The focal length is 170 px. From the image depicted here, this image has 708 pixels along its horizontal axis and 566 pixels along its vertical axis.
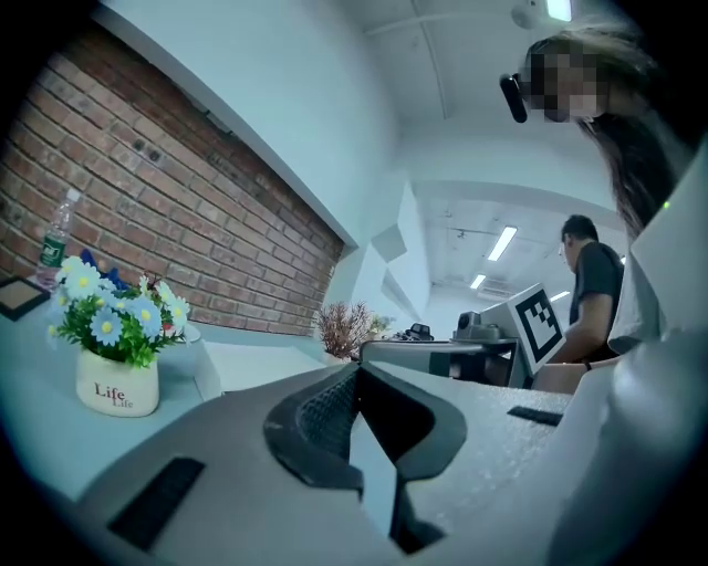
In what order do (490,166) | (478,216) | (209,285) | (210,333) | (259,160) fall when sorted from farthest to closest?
(478,216), (490,166), (259,160), (209,285), (210,333)

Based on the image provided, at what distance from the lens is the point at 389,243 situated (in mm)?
1222

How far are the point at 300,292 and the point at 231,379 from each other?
2.428 feet

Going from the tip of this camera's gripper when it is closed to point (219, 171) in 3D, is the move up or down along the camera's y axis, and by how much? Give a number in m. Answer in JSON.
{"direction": "up", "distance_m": 0.455}

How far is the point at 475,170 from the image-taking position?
1.018 meters

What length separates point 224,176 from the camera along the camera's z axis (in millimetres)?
464

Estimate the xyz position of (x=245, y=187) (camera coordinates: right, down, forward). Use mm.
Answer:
(-440, -378, 547)

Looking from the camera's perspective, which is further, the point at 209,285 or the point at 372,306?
the point at 372,306

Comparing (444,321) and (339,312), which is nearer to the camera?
(339,312)

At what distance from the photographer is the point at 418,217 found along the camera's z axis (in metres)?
2.580

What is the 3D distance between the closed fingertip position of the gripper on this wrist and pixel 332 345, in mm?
413

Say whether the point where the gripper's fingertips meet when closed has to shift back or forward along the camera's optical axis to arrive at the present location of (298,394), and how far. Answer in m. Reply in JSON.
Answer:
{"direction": "back", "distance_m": 0.048}

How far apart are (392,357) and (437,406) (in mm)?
62

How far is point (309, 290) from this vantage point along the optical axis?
978 millimetres

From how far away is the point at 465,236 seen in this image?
2.937 metres

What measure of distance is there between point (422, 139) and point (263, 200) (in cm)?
170.2

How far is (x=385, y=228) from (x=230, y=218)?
879mm

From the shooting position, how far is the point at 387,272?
1683 millimetres

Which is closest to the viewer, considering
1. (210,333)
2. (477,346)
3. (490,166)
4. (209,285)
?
(477,346)

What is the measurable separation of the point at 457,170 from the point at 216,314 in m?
1.797

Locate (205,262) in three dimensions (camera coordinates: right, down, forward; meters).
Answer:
(-0.537, -0.069, 0.481)

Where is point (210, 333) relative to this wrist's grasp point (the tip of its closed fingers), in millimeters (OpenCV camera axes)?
(-498, 122, 342)

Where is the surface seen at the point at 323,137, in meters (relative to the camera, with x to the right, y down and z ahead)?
(-0.153, -0.699, 0.656)

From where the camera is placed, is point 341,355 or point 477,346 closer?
point 477,346

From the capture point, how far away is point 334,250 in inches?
43.96

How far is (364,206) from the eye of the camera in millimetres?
1096

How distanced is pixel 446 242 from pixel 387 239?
2.865 m
